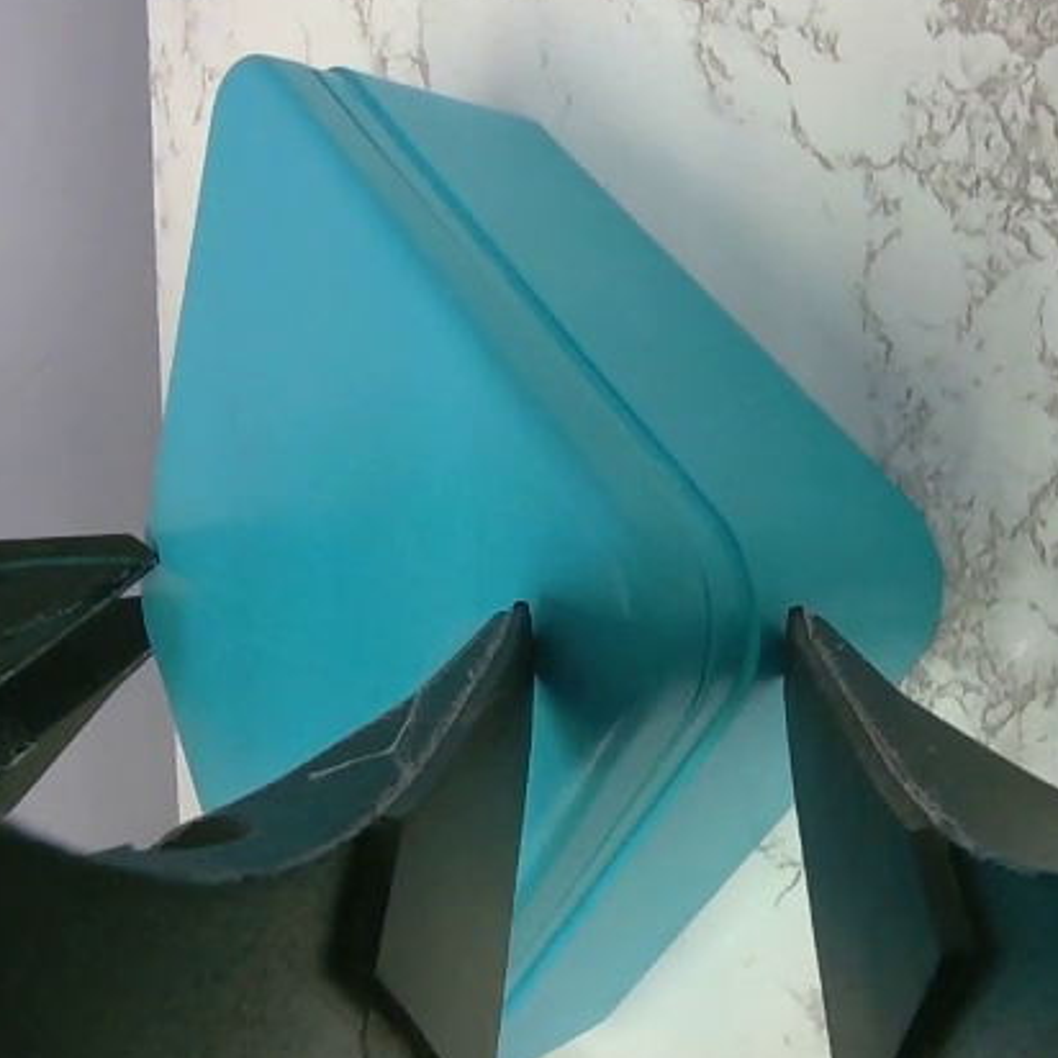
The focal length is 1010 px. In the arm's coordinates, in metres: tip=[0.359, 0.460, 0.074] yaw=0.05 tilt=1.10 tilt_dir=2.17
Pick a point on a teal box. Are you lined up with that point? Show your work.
Teal box: pixel (458, 399)
Going straight down, the gripper lands at: (660, 637)
Error right in the image ≈ -0.036 m
Error up in the image ≈ 0.037 m
Image right, in the arm's axes = (cos(yaw), sin(yaw)) = (cos(0.05), sin(0.05)) = (0.999, 0.050)
Image up, in the arm's axes = (-sin(yaw), cos(yaw)) = (-0.050, 0.999)
Move = error right × image right + error up × image up = -0.036 × (0.999, 0.050) + 0.037 × (-0.050, 0.999) = (-0.038, 0.035) m
New position = tip + move = (0.359, 0.460) + (-0.038, 0.035) = (0.321, 0.495) m
Distance to move = √((-0.038)² + 0.035²) = 0.052 m
Lined up (within 0.02 m)? 0.052 ≥ 0.02, so no
